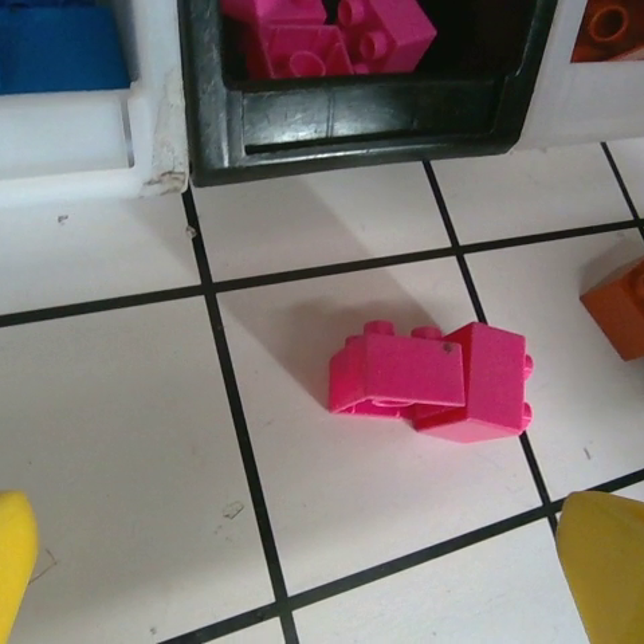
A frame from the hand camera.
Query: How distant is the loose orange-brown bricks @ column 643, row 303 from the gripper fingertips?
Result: About 176 millimeters.
